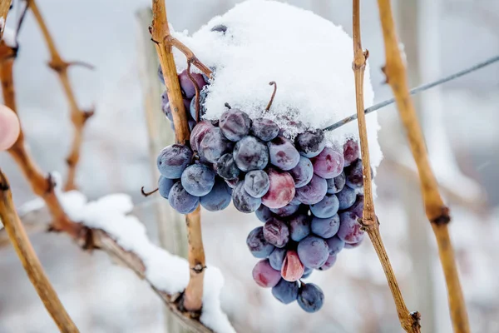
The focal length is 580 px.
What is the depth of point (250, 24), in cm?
25.3
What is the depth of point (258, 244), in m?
0.259
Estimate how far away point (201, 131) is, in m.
0.226
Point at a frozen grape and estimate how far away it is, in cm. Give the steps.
Position in the image: (279, 189)
Edges: (274, 207), (284, 171)
Size in pixels = sqrt((284 - 274)**2 + (207 - 171)**2) = 37 px
Actual size ~ 1.4 cm
Depth = focal length * actual size / size in pixels = 580 * 1.4 / 37 = 21.9 cm
